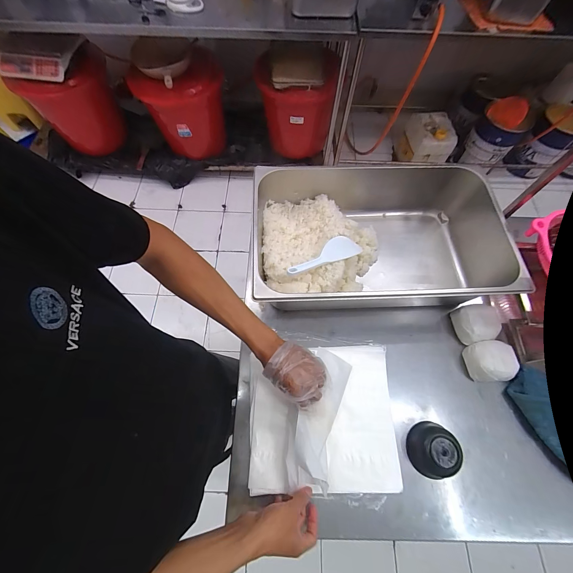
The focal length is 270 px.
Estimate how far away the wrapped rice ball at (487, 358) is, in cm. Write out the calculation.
Endpoints: (463, 361), (518, 361)
Physical size ≈ 11.5 cm
Size in the image = 518 − 463 = 55 px
Distance = focal length × physical size ÷ size in the image = 270 × 11.5 ÷ 55 = 56.5 cm
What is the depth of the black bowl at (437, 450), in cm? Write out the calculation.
Endpoints: (434, 422), (434, 479)
Physical size ≈ 10.5 cm
Size in the image = 479 − 422 = 57 px
Distance = focal length × physical size ÷ size in the image = 270 × 10.5 ÷ 57 = 49.7 cm
